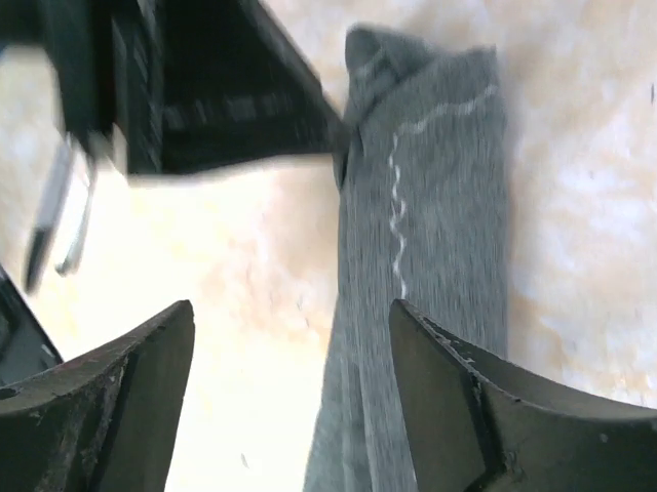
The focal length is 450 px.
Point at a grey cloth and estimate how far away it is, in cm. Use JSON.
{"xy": [422, 168], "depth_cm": 20.4}
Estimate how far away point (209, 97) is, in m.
0.14
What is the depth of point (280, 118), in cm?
15.8
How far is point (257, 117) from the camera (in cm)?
15.3
